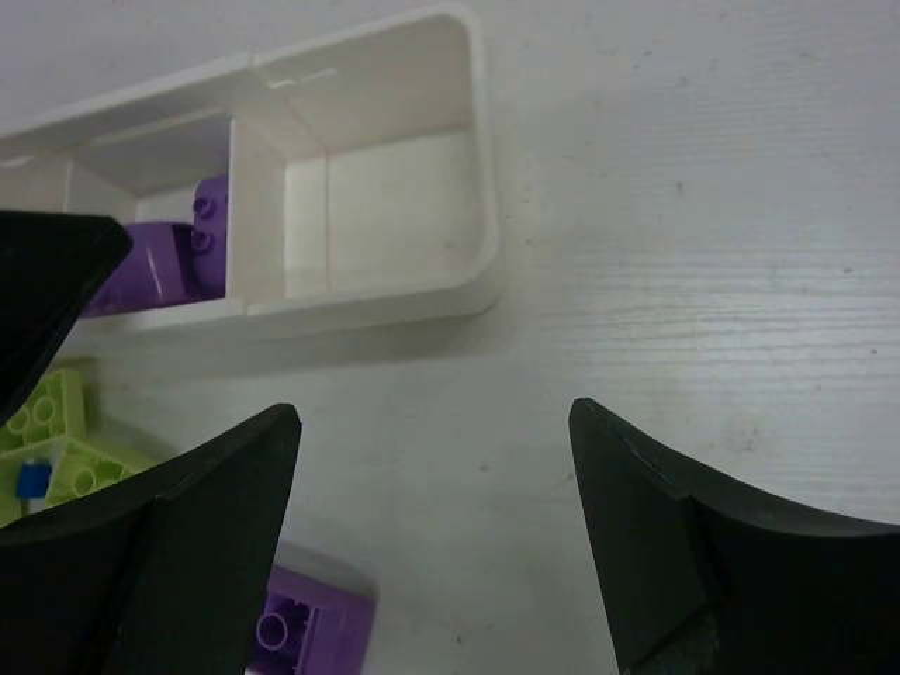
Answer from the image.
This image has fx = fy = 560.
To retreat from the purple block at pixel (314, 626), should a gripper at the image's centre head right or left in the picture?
right
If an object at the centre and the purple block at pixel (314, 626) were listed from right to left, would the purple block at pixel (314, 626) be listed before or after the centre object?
after
